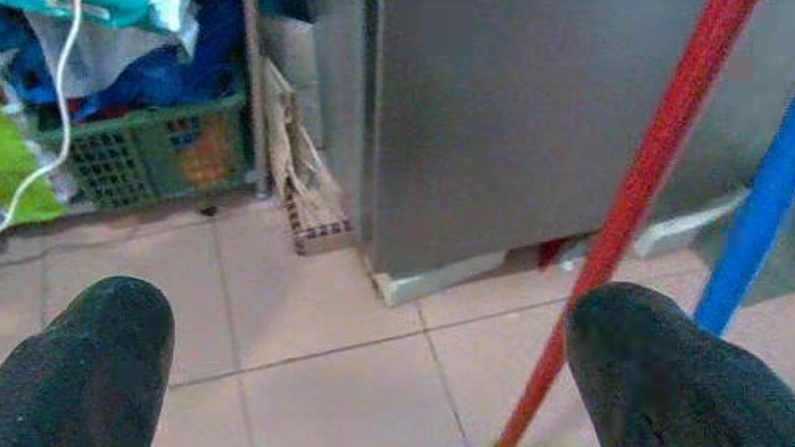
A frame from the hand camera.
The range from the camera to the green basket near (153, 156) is 95.0 cm.
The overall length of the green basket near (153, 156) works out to 25.5 cm.
